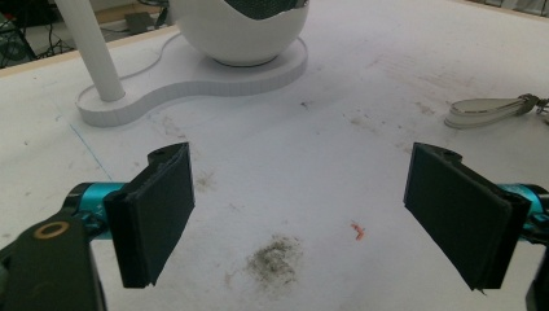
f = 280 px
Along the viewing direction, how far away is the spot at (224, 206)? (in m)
Estimated at 0.183 meters.

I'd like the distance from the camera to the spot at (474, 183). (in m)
It's 0.074 meters away.

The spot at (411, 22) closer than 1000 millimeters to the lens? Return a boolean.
True

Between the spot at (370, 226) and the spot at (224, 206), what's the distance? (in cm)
Close to 9.4 centimeters.

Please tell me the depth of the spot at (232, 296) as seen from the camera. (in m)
0.143 meters from the camera.

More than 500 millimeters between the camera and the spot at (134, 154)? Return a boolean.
False

